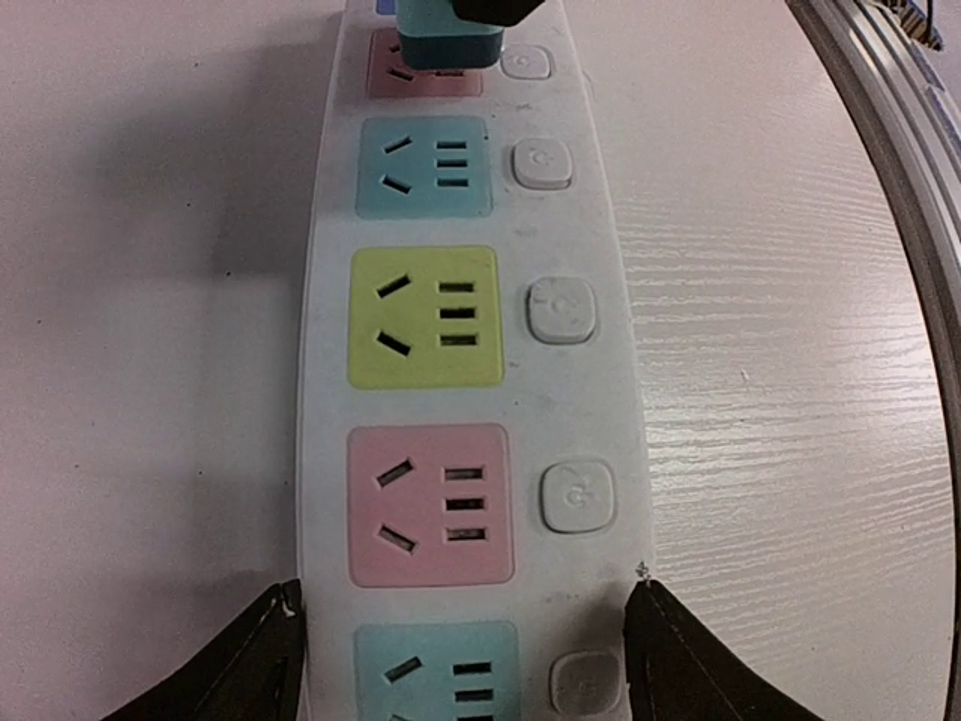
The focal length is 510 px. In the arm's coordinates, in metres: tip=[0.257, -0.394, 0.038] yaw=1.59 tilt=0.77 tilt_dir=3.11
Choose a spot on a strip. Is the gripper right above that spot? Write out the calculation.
Strip: at (608, 407)
Where the gripper would land: (464, 616)
Offset right in the image ≈ 0.031 m
Offset up in the image ≈ 0.043 m
Image right, in the arm's axes = (cos(yaw), sin(yaw)) = (cos(1.59), sin(1.59)) = (-0.019, 1.000)
Image up, in the arm's axes = (-sin(yaw), cos(yaw)) = (-1.000, -0.019)
Move = offset right × image right + offset up × image up = 0.031 × (-0.019, 1.000) + 0.043 × (-1.000, -0.019) = (-0.044, 0.030) m
Goal = tip + move = (0.257, -0.394) + (-0.044, 0.030) = (0.213, -0.364) m
Length of the move = √((-0.044)² + 0.030²) = 0.053 m
Lined up (within 0.02 m)? 0.053 ≥ 0.02, so no
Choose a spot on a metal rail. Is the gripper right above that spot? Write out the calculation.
Metal rail: at (901, 226)
Where the gripper would land: (464, 616)
Offset right in the image ≈ 0.204 m
Offset up in the image ≈ 0.132 m
Image right, in the arm's axes = (cos(yaw), sin(yaw)) = (cos(1.59), sin(1.59)) = (-0.019, 1.000)
Image up, in the arm's axes = (-sin(yaw), cos(yaw)) = (-1.000, -0.019)
Move = offset right × image right + offset up × image up = 0.204 × (-0.019, 1.000) + 0.132 × (-1.000, -0.019) = (-0.136, 0.201) m
Goal = tip + move = (0.257, -0.394) + (-0.136, 0.201) = (0.121, -0.193) m
Length of the move = √((-0.136)² + 0.201²) = 0.243 m
Lined up (within 0.02 m)? 0.243 ≥ 0.02, so no
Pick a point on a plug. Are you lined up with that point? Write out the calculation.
Plug: at (443, 33)
Where the gripper would land: (464, 616)
Offset right in the image ≈ -0.007 m
Offset up in the image ≈ 0.135 m
Image right, in the arm's axes = (cos(yaw), sin(yaw)) = (cos(1.59), sin(1.59)) = (-0.019, 1.000)
Image up, in the arm's axes = (-sin(yaw), cos(yaw)) = (-1.000, -0.019)
Move = offset right × image right + offset up × image up = -0.007 × (-0.019, 1.000) + 0.135 × (-1.000, -0.019) = (-0.135, -0.010) m
Goal = tip + move = (0.257, -0.394) + (-0.135, -0.010) = (0.122, -0.404) m
Length of the move = √((-0.135)² + (-0.010)²) = 0.135 m
Lined up (within 0.02 m)? 0.135 ≥ 0.02, so no
